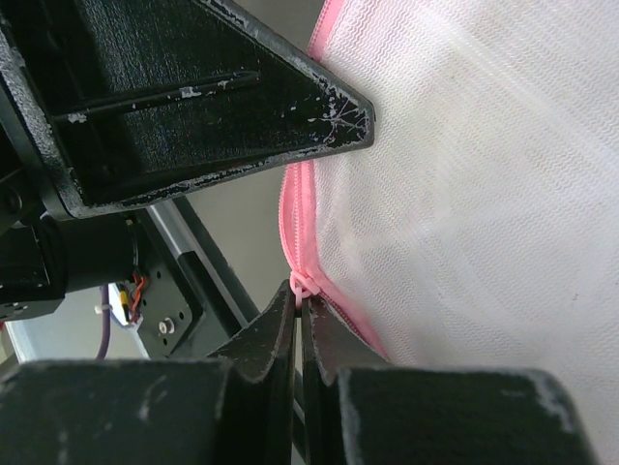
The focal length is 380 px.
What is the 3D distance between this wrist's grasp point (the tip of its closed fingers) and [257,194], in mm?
101

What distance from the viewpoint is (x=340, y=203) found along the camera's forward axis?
125 mm

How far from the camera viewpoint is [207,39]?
0.09m

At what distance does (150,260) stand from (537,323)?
27.7 centimetres

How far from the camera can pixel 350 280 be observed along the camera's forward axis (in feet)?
0.44

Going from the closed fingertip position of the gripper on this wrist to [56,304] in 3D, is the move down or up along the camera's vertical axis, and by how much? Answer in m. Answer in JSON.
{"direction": "down", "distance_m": 0.030}

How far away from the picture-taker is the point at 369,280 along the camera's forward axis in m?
0.13

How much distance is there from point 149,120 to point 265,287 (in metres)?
0.16

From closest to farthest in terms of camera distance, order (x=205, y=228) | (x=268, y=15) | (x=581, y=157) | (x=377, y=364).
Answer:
1. (x=377, y=364)
2. (x=581, y=157)
3. (x=268, y=15)
4. (x=205, y=228)

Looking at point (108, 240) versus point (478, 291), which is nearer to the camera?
point (478, 291)

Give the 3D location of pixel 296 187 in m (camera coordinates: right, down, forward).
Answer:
(-0.004, -0.015, 0.122)

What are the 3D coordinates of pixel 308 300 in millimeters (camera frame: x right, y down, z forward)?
(0, 20, 118)

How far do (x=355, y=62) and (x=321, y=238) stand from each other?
5.5cm

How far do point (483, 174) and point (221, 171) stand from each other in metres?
0.07

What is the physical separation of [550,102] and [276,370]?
0.09m

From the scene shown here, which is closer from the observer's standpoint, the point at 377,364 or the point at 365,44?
the point at 377,364

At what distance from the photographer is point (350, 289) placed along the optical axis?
0.13 metres

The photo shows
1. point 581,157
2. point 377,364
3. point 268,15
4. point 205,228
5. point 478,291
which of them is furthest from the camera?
point 205,228

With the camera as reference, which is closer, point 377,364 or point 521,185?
point 377,364

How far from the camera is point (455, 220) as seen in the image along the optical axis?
113 mm

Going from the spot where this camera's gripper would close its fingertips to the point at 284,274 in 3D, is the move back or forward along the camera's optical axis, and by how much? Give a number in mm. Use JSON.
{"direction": "forward", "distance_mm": 80}

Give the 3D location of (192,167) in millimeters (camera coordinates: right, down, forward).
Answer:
(-32, -19, 104)

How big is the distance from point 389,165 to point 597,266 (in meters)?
0.06

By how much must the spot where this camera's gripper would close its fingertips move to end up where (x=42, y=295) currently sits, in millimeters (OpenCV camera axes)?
(-176, 20, 102)

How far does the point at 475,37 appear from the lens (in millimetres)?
95

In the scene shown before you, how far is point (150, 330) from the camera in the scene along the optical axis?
1.089 feet

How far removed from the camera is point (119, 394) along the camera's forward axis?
3.1cm
